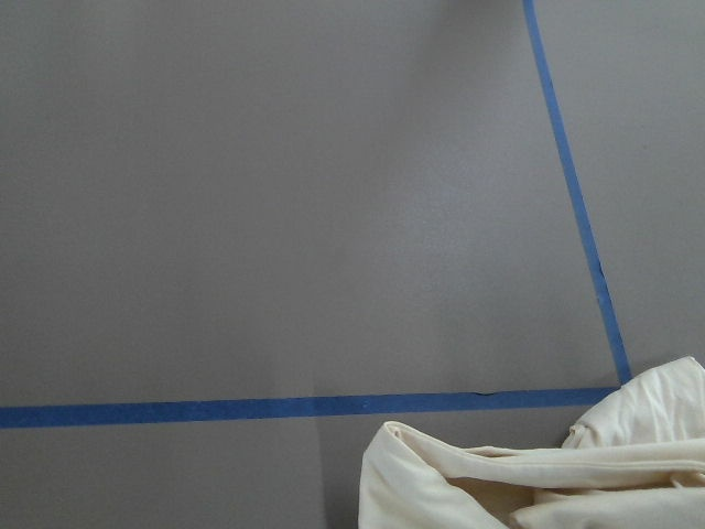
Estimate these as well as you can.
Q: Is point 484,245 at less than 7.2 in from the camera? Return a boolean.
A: false
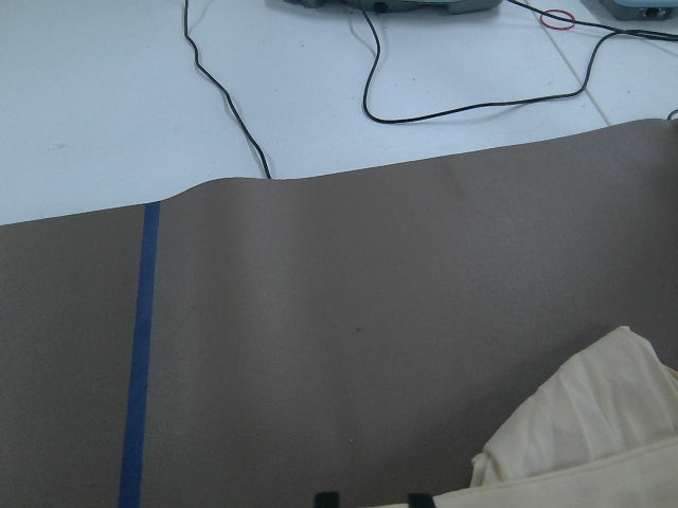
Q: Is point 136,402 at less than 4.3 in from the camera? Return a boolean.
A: false
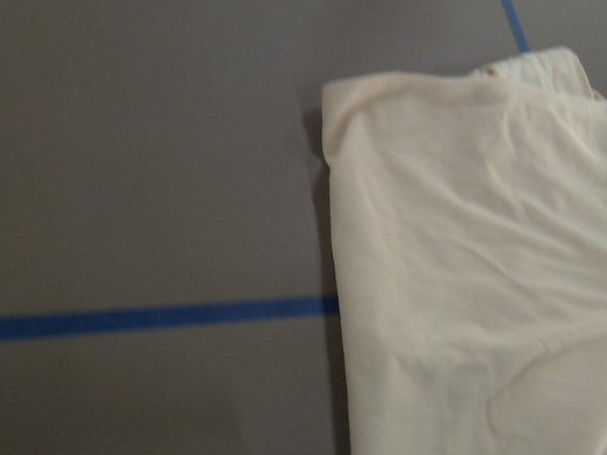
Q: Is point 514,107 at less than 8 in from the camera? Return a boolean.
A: false
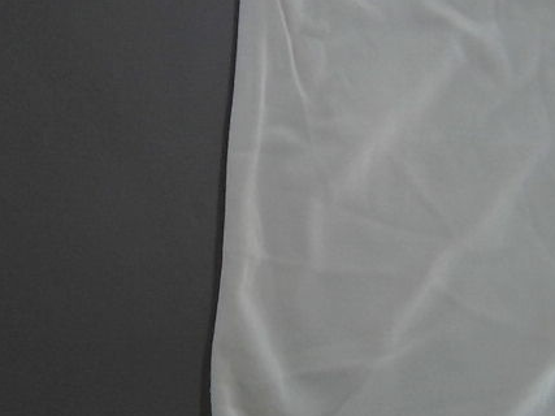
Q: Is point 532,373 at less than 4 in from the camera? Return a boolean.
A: false
